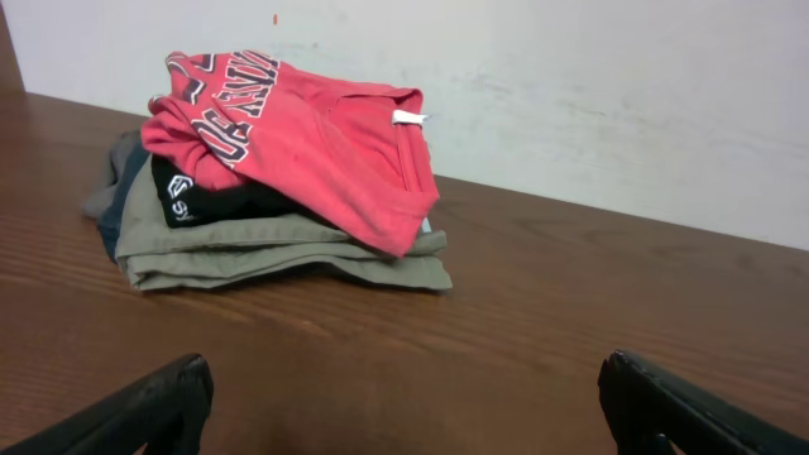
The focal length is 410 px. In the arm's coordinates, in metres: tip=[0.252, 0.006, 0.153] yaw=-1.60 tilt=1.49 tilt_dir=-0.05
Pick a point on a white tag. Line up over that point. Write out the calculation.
White tag: pixel (407, 118)
Going straight down, the gripper lands: below the image
Error right in the image ~ 0.005 m
Error up in the image ~ 0.295 m
Image right, in the arm's axes = (cos(yaw), sin(yaw)) = (cos(-1.60), sin(-1.60)) = (-0.029, -1.000)
Image up, in the arm's axes = (-sin(yaw), cos(yaw)) = (1.000, -0.029)
Move = error right * image right + error up * image up = 0.005 * (-0.029, -1.000) + 0.295 * (1.000, -0.029) = (0.295, -0.014) m
New position = tip + move = (0.252, 0.006) + (0.295, -0.014) = (0.547, -0.008) m
Distance to move = sqrt(0.295**2 + (-0.014)**2) = 0.295 m
Already lined up (within 0.02 m)? 0.295 >= 0.02, so no
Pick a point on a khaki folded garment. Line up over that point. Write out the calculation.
Khaki folded garment: pixel (278, 253)
Going straight down, the gripper lands: below the image
Error right in the image ~ -0.074 m
Error up in the image ~ 0.198 m
Image right, in the arm's axes = (cos(yaw), sin(yaw)) = (cos(-1.60), sin(-1.60)) = (-0.029, -1.000)
Image up, in the arm's axes = (-sin(yaw), cos(yaw)) = (1.000, -0.029)
Move = error right * image right + error up * image up = -0.074 * (-0.029, -1.000) + 0.198 * (1.000, -0.029) = (0.200, 0.068) m
New position = tip + move = (0.252, 0.006) + (0.200, 0.068) = (0.452, 0.074) m
Distance to move = sqrt(0.200**2 + 0.068**2) = 0.211 m
Already lined up (within 0.02 m)? 0.211 >= 0.02, so no
